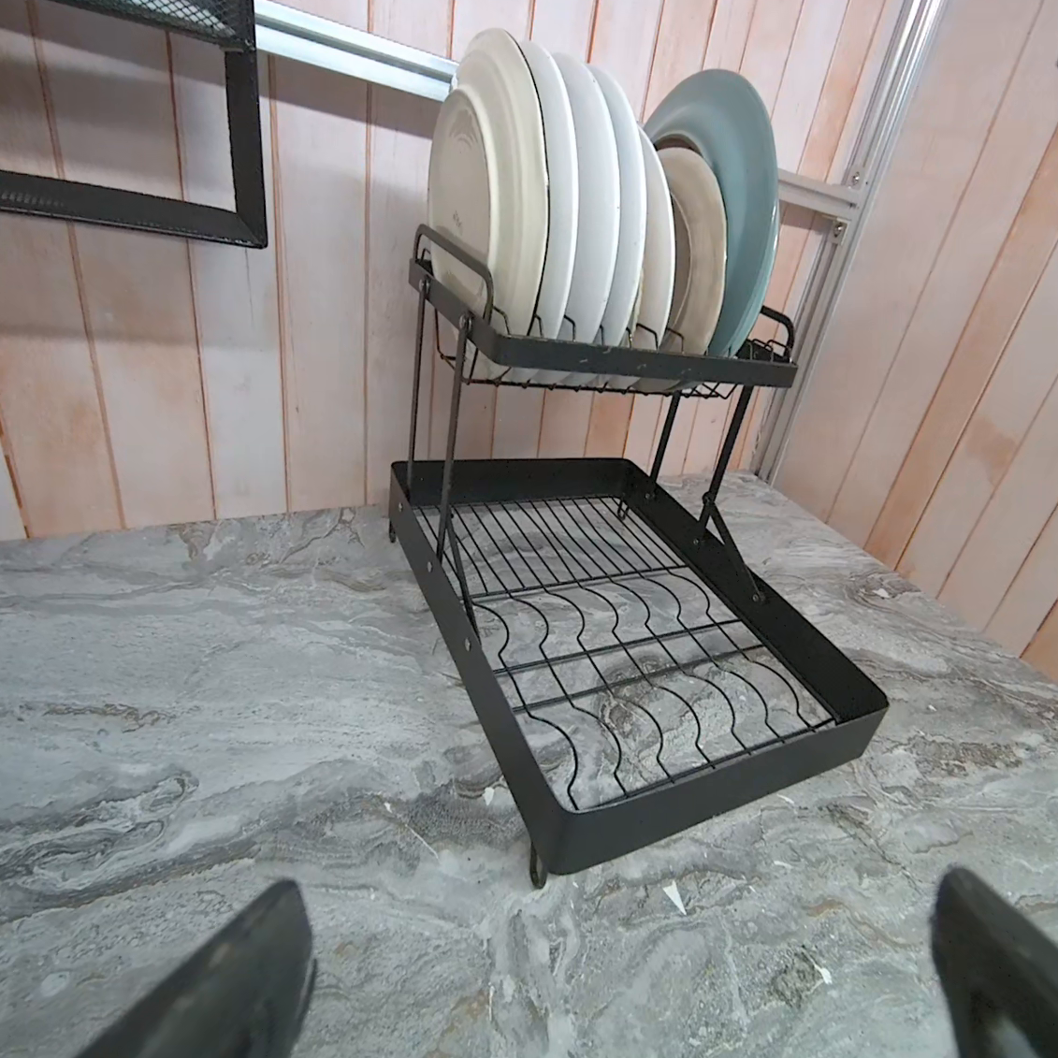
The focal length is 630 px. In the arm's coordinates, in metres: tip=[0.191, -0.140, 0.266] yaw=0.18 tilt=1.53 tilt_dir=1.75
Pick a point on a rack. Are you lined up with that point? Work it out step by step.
Rack: at (712, 791)
Going straight down, the gripper lands: below the image
Gap right in the image: about 0.103 m
Gap up in the image: about 0.216 m
Image right, in the arm's axes = (cos(yaw), sin(yaw)) = (cos(0.18), sin(0.18)) = (0.984, 0.179)
Image up, in the arm's axes = (-sin(yaw), cos(yaw)) = (-0.179, 0.984)
Move = gap right * image right + gap up * image up = 0.103 * (0.984, 0.179) + 0.216 * (-0.179, 0.984) = (0.063, 0.231) m
Target = tip + move = (0.191, -0.140) + (0.063, 0.231) = (0.254, 0.091) m
Distance to move = sqrt(0.063^2 + 0.231^2) = 0.239 m
Lined up (within 0.02 m)? 0.239 >= 0.02, so no
